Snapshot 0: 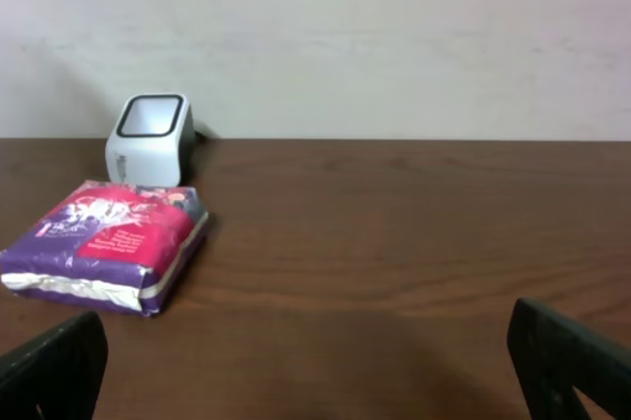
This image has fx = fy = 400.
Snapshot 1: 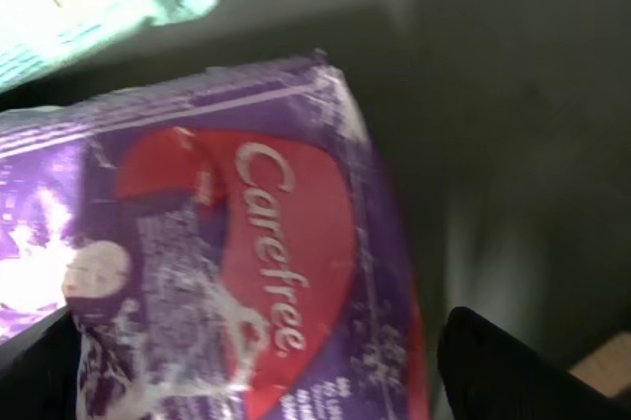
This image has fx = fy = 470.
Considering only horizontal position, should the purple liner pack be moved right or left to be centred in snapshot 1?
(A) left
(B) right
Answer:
(B) right
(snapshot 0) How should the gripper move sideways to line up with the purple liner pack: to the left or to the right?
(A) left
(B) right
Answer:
(A) left
